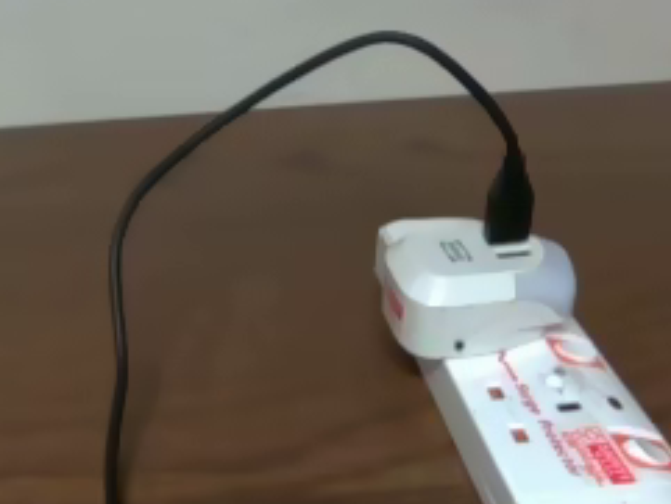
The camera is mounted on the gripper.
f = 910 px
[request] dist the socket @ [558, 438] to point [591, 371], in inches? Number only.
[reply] 1.7
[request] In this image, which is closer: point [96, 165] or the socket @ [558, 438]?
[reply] socket @ [558, 438]
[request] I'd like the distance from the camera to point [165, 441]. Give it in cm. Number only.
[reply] 34.5
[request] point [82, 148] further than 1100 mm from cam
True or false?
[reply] false
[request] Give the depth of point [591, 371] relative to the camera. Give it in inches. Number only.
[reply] 14.1
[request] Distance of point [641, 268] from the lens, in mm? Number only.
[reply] 473
